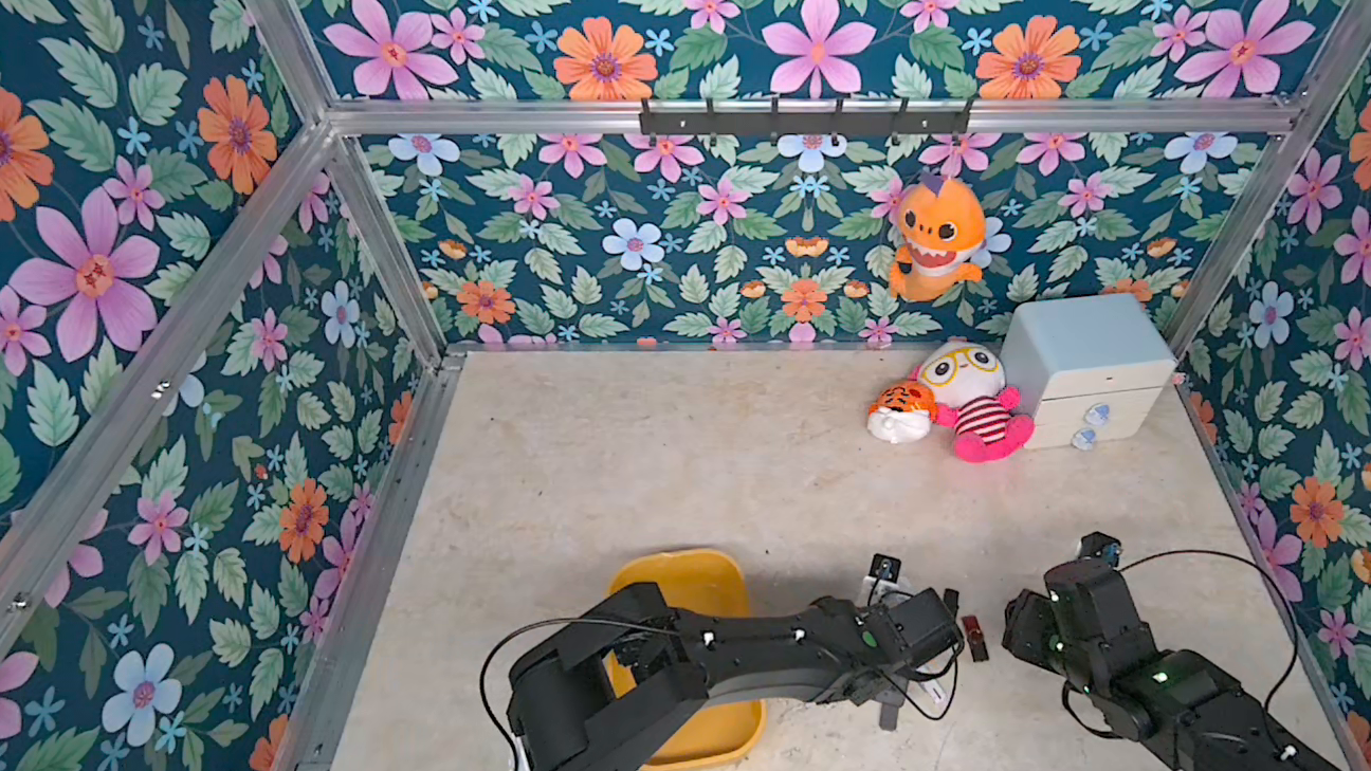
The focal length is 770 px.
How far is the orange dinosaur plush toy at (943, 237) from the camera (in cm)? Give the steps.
Actual size ~ 10.5 cm
Endpoints: (901, 237), (985, 237)
Size in pixels = 985 - 901 = 84 px
Distance from the camera = focal length * actual size / size in pixels = 770 * 10.5 / 84 = 96.2 cm
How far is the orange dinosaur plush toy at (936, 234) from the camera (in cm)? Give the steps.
Actual size ~ 16.7 cm
Endpoints: (936, 170), (936, 297)
Size in pixels = 297 - 170 = 127 px
Distance from the camera = focal length * actual size / size in pixels = 770 * 16.7 / 127 = 101.3 cm
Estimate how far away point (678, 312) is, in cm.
122.1
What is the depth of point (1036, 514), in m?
1.041
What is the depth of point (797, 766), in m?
0.837
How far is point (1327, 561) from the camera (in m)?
0.946
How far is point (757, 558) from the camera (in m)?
0.997
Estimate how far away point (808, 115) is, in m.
0.940
